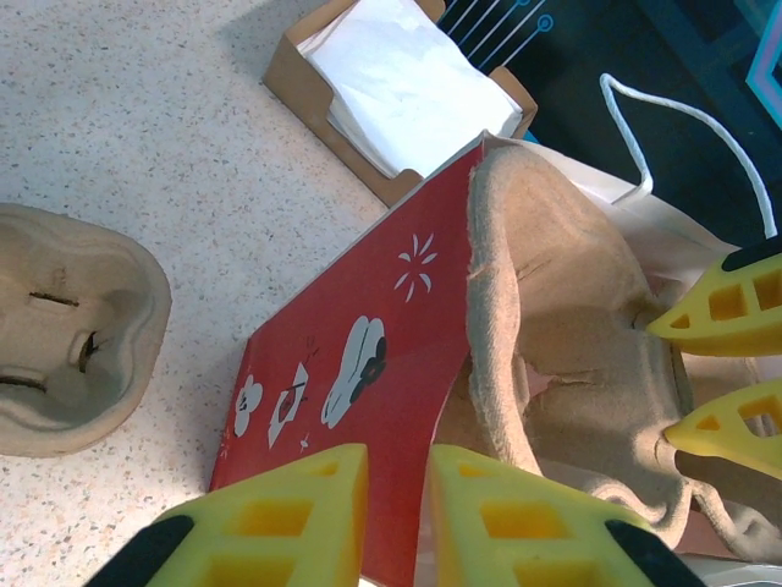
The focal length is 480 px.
Do you know how far the fingertips are from the brown cardboard box @ (x=291, y=78), in centimeters?
37.6 cm
